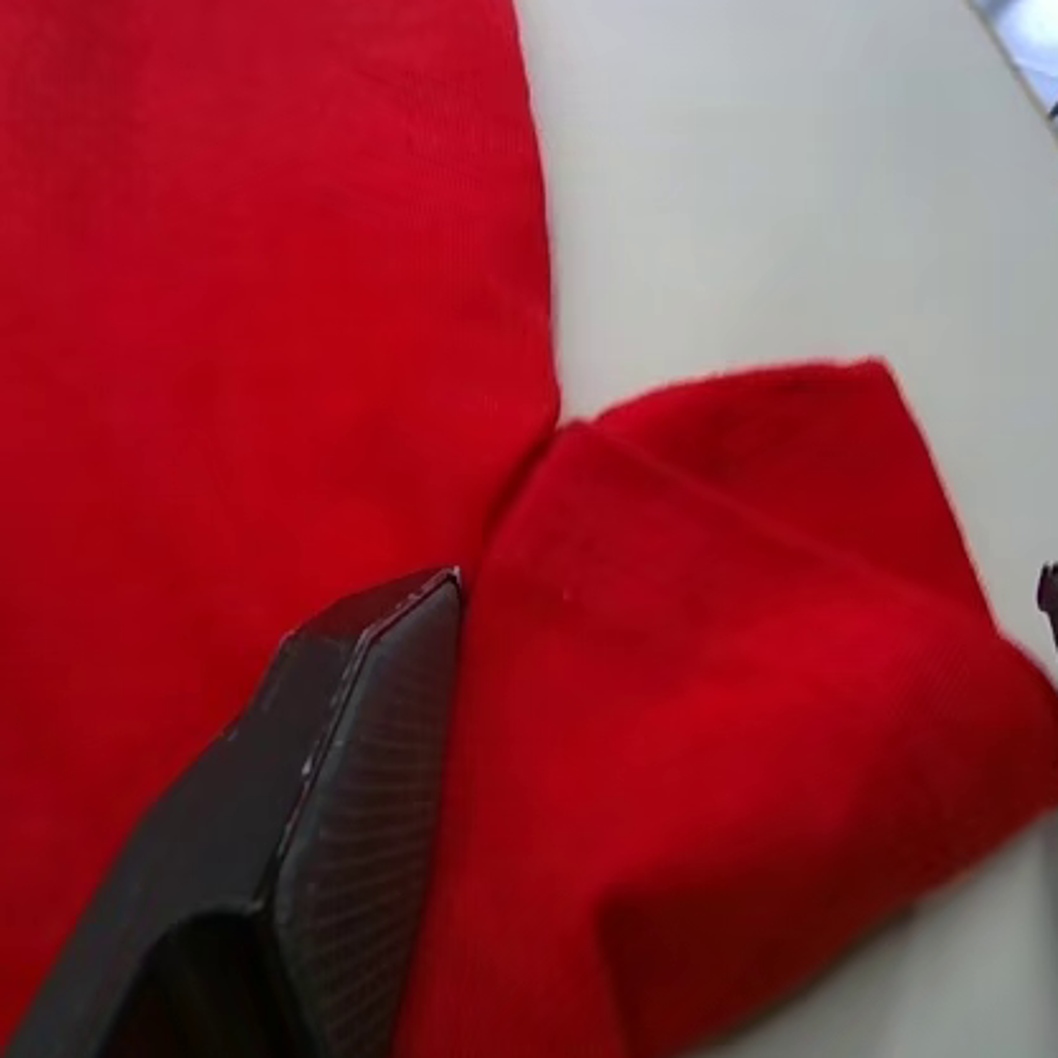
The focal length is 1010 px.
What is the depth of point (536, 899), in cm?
8.4
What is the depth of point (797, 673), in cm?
9.9
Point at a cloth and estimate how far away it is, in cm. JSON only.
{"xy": [749, 721], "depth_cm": 9.6}
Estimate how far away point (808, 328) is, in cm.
14.4
